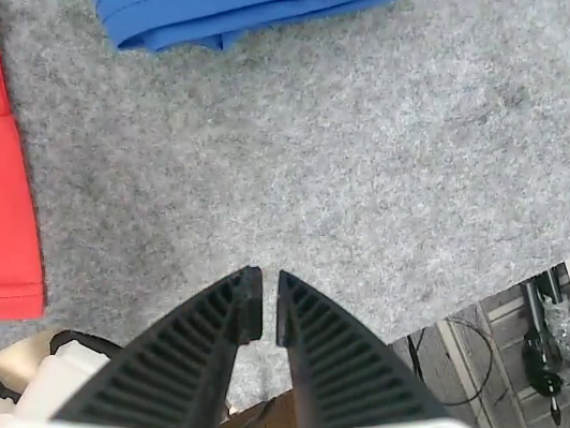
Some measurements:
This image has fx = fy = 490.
<question>What's the length of the vector from the spot at (316, 244) to the spot at (1, 291) (inches)?</question>
<answer>6.2</answer>
<question>Relative to the camera, is the spot at (450, 91) nearer than the spot at (314, 349)?</question>
<answer>no</answer>
<question>How much distance separates the camera from the spot at (565, 151) (inches)?</question>
<answer>10.2</answer>
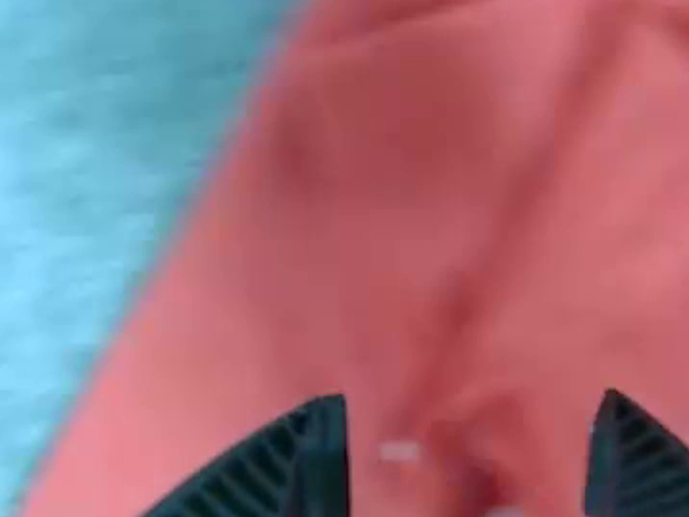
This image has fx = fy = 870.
<question>What's the length of the vector from the spot at (337, 421) to the spot at (632, 467) (inches)?</question>
<answer>1.6</answer>
<question>Relative to the camera, is the spot at (6, 450) nearer than the spot at (668, 504)?</question>
<answer>no</answer>
<question>How much distance separates the camera from the spot at (337, 421) (inches)?</question>
<answer>4.9</answer>
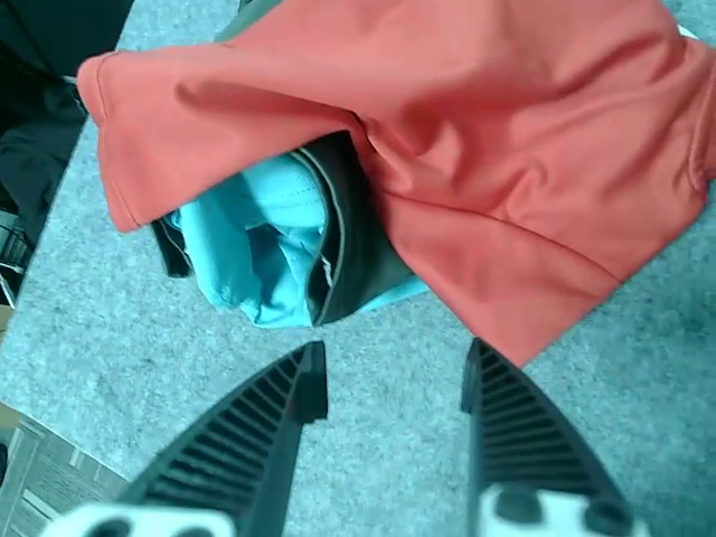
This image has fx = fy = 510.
<question>What's the length of the vector from the turquoise shirt at (258, 252) to the spot at (634, 356) (inches)?</question>
<answer>7.0</answer>
<question>Relative to the camera, is the dark garment at (358, 239) nearer than the turquoise shirt at (258, 252)?</question>
<answer>yes</answer>
<question>How much distance separates the camera from the spot at (258, 200) (inches)?</question>
<answer>8.0</answer>
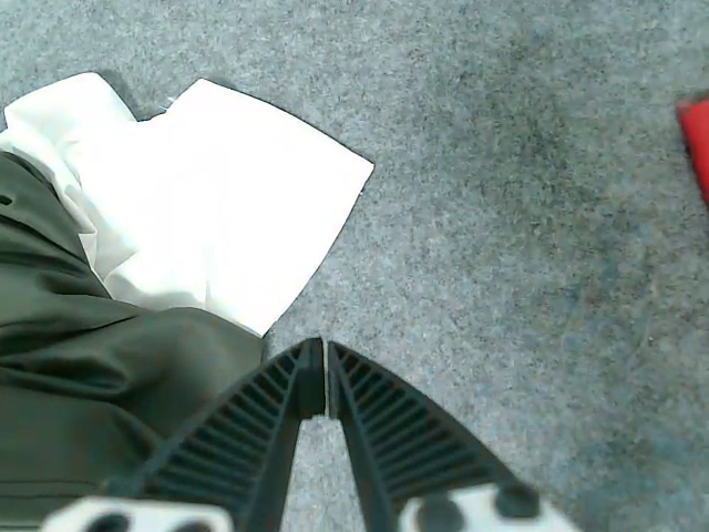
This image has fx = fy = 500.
<question>What's the length of the vector from the spot at (315, 156) to the dark green shirt at (89, 410) (inches)?</question>
<answer>5.8</answer>
<question>Relative to the camera, is the dark green shirt at (89, 410) nearer than the white shirt at (211, 200)?</question>
<answer>yes</answer>
<question>How much distance separates the camera from the spot at (293, 205) (inches)?</question>
<answer>9.6</answer>
